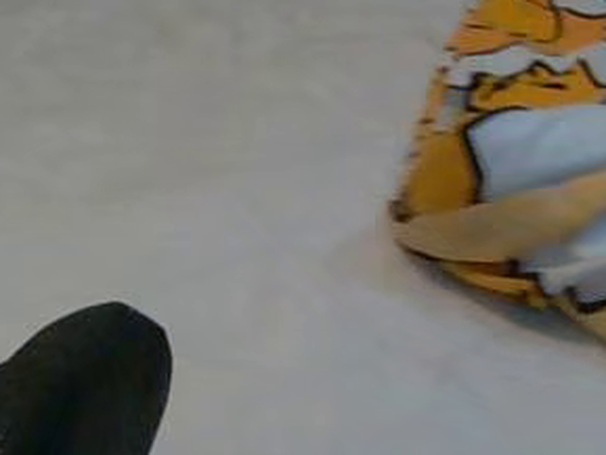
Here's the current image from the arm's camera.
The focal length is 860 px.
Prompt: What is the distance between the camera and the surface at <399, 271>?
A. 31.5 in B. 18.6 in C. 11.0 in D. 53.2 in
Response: B

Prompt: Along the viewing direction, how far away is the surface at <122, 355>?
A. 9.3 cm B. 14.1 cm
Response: A

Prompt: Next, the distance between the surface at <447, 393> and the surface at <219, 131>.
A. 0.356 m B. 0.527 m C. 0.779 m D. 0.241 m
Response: A

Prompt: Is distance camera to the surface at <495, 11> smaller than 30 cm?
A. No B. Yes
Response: A

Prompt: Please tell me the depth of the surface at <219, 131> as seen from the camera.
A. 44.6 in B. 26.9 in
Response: B

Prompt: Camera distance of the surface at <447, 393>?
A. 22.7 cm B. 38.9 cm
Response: B

